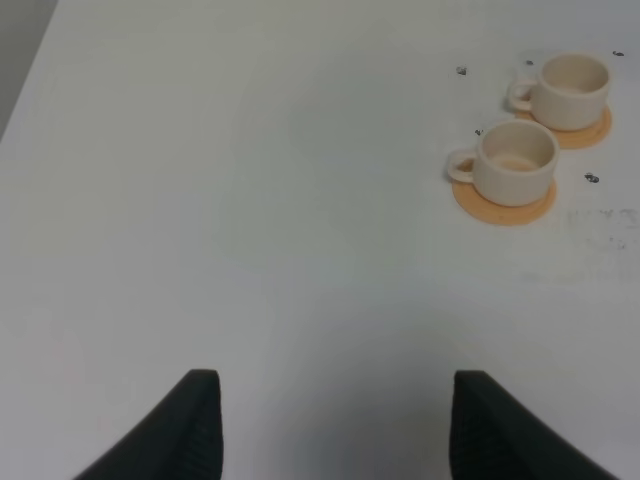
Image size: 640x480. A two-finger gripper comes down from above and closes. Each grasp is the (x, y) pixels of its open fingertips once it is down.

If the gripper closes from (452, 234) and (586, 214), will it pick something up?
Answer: No

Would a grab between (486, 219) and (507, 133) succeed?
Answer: Yes

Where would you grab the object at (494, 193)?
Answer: [[439, 187], [567, 171]]

